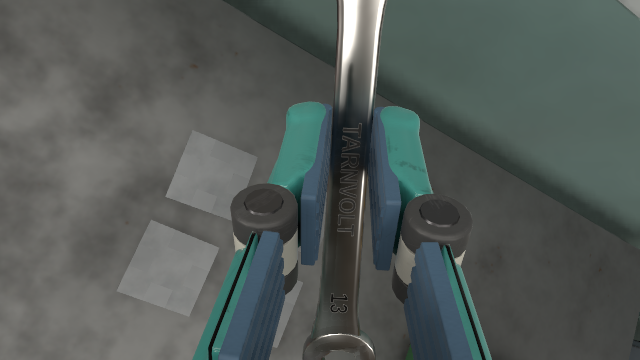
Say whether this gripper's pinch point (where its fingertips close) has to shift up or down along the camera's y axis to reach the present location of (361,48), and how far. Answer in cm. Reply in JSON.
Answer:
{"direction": "up", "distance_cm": 3.3}

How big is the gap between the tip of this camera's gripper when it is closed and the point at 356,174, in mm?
14

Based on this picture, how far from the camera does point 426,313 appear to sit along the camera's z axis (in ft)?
0.300

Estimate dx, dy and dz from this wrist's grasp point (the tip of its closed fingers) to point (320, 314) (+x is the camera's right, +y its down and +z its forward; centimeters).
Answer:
(-0.9, 5.6, 4.3)

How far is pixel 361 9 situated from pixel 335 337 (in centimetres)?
12.2

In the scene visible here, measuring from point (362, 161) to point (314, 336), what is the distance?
7.8cm

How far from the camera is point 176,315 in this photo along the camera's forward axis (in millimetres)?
503

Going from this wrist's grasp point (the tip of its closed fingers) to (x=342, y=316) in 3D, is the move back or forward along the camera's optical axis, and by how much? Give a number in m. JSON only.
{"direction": "forward", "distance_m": 0.042}

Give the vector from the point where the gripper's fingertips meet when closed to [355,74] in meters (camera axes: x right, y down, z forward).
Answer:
(0.002, -0.027, -0.001)

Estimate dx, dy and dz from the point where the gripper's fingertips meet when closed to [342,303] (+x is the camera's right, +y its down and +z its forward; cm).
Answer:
(0.0, 5.1, 3.9)

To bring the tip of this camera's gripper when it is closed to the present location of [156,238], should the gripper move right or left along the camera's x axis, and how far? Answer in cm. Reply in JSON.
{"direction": "left", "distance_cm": 18.4}

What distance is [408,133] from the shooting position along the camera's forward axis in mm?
128

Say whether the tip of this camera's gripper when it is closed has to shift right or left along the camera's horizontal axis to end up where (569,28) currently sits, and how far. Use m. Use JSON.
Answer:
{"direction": "right", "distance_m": 0.216}

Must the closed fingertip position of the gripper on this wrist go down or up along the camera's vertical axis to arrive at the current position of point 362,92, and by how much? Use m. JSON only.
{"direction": "up", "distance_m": 0.022}

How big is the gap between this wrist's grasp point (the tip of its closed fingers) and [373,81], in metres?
0.026

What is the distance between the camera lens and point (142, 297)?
19.25 inches

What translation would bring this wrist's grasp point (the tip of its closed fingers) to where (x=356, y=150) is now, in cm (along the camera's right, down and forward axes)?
(0.3, -0.5, 1.0)

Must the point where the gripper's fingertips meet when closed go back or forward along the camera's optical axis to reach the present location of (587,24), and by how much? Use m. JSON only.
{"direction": "forward", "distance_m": 0.270}

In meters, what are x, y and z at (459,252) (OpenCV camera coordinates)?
(0.030, 0.016, 0.100)
